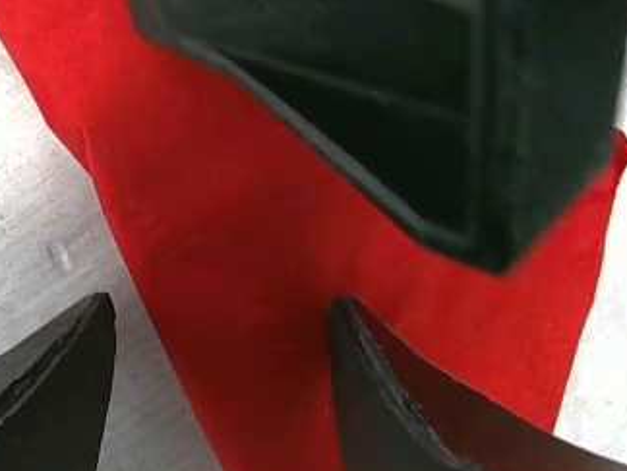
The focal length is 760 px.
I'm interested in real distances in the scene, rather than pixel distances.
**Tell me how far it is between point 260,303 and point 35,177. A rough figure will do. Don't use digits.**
five centimetres

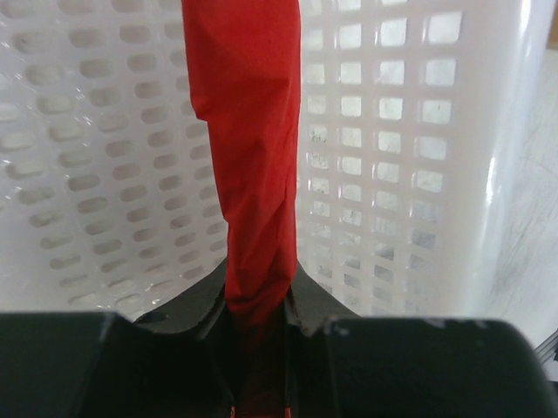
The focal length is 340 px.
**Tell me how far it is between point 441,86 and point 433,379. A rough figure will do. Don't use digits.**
twenty-five centimetres

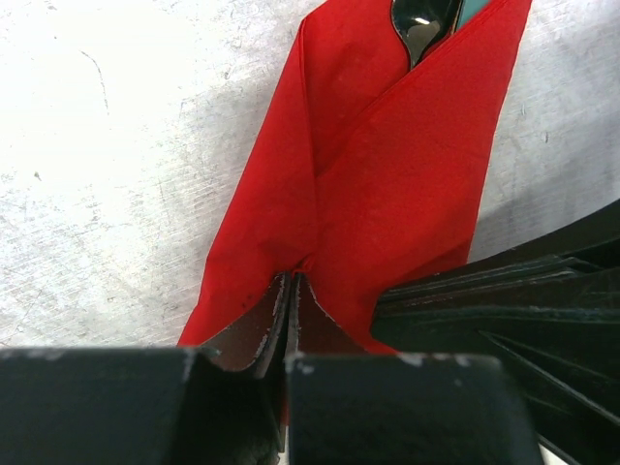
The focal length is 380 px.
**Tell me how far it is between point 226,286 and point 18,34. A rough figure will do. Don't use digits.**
ten centimetres

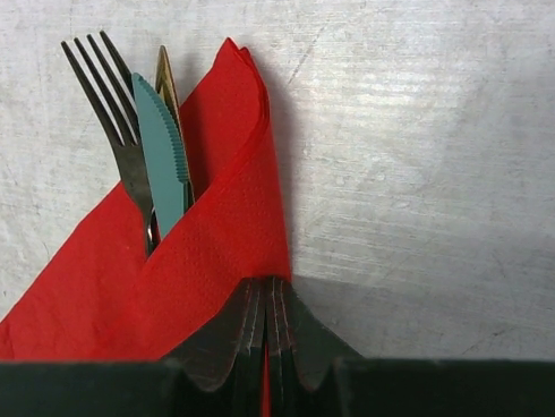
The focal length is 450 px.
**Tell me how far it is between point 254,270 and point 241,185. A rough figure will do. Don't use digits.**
three centimetres

